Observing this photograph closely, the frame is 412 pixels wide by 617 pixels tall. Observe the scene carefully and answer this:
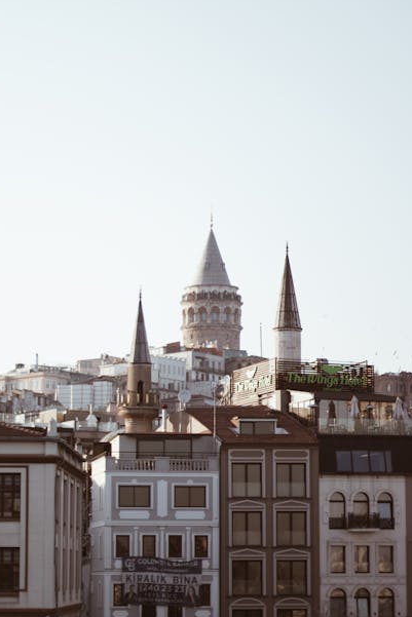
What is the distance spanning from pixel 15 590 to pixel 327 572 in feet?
68.2

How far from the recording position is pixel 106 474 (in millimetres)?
73594

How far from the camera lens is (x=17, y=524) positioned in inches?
2368

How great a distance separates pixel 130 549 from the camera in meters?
73.6

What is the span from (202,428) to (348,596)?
470 inches

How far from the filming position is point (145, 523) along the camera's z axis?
73856mm

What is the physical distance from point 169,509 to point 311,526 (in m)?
7.38

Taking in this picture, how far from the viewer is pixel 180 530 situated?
73788mm

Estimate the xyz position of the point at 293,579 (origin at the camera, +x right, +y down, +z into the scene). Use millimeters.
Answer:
(4379, 13601, 74222)

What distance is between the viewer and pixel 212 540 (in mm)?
73911

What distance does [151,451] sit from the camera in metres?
76.3

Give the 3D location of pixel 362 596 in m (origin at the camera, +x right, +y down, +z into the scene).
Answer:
(7.94, 14.67, 75.21)

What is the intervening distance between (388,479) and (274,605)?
918cm

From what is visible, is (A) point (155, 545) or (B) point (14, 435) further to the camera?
(A) point (155, 545)

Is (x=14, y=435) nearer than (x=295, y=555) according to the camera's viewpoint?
Yes

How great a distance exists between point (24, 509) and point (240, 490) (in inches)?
676

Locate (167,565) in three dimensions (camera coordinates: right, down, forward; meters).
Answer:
(-1.87, 12.61, 72.68)

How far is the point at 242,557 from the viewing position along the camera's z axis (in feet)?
242

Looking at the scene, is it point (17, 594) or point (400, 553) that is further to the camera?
point (400, 553)

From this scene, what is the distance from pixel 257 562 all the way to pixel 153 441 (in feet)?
27.0

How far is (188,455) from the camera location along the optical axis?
7595 cm
